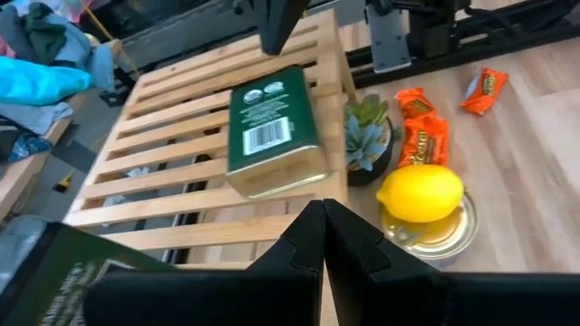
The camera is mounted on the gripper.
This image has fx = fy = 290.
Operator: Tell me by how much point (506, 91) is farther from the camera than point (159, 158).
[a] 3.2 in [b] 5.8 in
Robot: [a]
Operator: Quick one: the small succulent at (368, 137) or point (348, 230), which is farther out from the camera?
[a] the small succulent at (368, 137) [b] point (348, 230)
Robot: [a]
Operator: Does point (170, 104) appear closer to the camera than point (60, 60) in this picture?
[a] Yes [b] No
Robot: [a]
